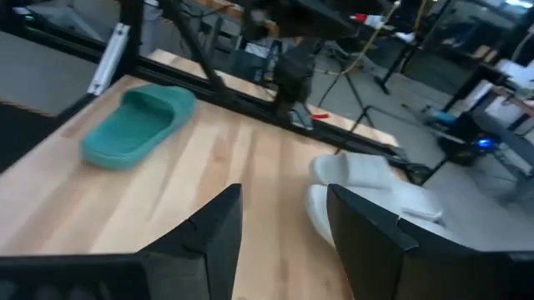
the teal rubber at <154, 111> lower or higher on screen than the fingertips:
higher
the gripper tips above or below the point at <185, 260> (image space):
above
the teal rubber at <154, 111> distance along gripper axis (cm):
39
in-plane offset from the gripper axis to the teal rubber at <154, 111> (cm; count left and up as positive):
[21, -5]
